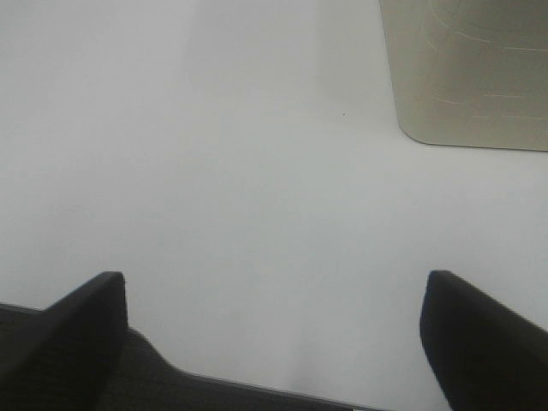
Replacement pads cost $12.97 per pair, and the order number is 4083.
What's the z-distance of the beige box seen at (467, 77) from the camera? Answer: That's 0.350 metres.
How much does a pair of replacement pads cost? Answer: A pair of replacement pads costs $12.97.
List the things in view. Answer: White surface, beige box-like object, two dark gripper fingers
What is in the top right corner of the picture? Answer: It is part of a beige, box-like object with a rounded lower corner.
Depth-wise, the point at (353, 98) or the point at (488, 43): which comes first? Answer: I'd say the point at (488, 43).
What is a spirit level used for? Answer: A spirit level is used to check whether a surface is level or upright.
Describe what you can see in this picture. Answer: A mostly bare white surface is seen from above, with part of a beige object at its far side and two dark gripper fingers in the foreground.
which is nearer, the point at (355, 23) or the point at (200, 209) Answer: The nearer one is the point at (200, 209).
